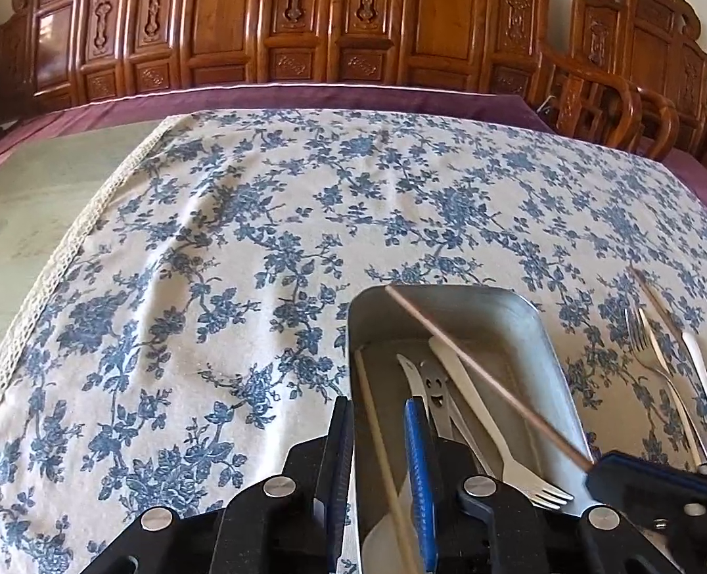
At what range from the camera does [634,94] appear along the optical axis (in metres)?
0.650

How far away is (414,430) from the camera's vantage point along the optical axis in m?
0.101

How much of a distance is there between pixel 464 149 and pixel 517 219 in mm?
176

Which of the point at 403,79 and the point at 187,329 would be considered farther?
the point at 403,79

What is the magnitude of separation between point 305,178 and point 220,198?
0.099 m

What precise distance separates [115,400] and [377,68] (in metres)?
1.202

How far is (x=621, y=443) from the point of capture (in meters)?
0.222

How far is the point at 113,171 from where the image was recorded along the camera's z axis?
0.466m

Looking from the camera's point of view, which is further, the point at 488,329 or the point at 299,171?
the point at 299,171

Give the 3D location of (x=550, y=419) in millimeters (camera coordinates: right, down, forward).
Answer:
(115, 77, 208)

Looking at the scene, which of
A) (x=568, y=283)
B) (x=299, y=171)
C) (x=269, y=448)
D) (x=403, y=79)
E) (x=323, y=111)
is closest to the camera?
(x=269, y=448)

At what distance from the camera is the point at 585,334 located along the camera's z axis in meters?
0.296

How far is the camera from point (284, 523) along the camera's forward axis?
7.3 cm

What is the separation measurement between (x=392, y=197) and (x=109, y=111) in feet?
3.597

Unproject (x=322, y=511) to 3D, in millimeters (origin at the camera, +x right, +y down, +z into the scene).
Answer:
(-7, 47, 75)

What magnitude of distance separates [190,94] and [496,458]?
1240 mm

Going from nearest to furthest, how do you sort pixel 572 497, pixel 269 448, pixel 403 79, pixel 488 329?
pixel 572 497 → pixel 269 448 → pixel 488 329 → pixel 403 79

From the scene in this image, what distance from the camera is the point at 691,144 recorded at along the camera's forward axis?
3.749ft

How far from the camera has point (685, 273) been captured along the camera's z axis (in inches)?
14.77

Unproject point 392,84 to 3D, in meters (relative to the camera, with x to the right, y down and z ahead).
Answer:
(0.114, -0.643, 1.161)

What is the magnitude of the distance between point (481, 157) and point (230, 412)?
46.4 centimetres

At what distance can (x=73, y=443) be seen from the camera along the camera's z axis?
207mm

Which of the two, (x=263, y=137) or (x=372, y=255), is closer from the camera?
(x=372, y=255)
